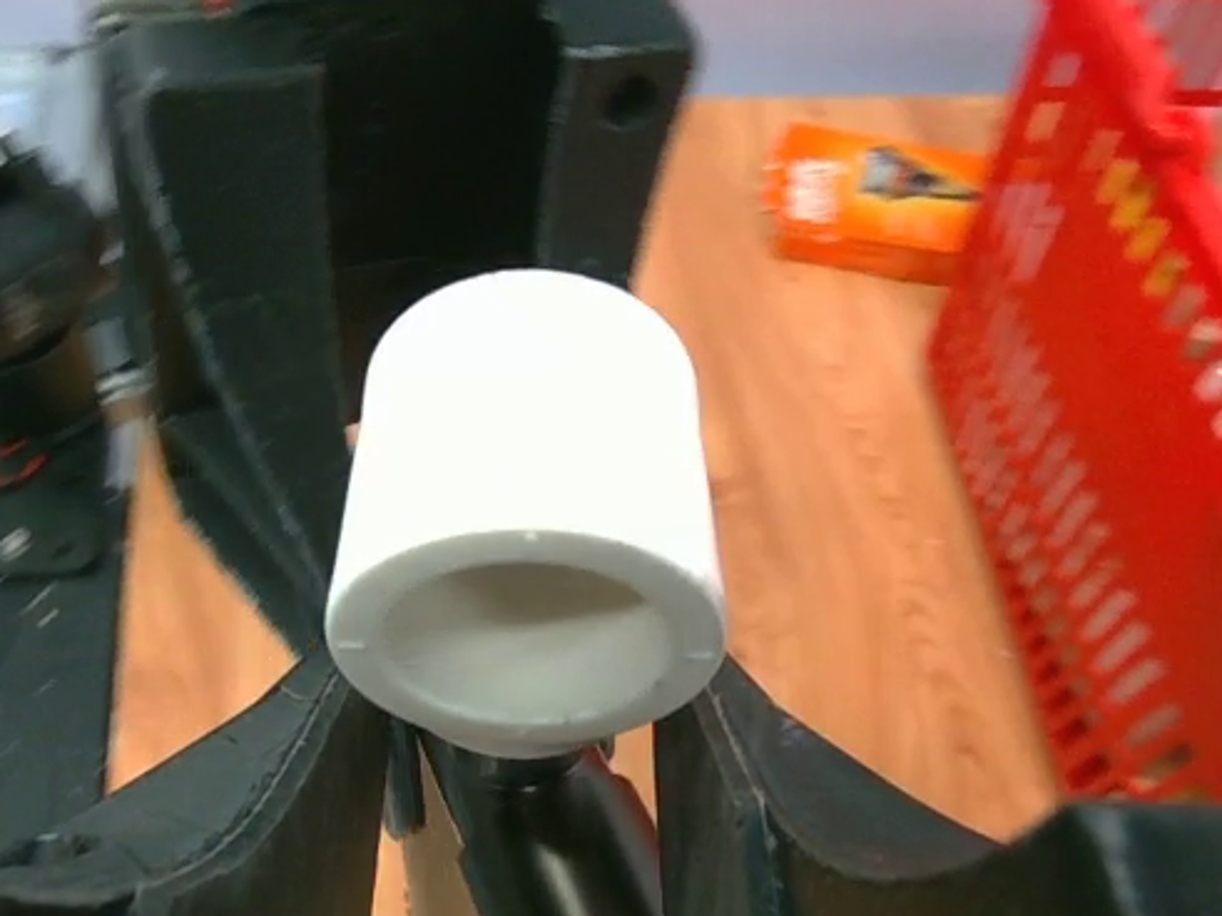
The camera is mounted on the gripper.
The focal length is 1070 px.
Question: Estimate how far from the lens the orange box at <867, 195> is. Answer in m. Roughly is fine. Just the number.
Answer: 0.65

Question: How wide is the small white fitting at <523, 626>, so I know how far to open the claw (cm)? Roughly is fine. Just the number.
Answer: 3

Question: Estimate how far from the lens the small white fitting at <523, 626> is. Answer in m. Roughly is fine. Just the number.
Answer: 0.10

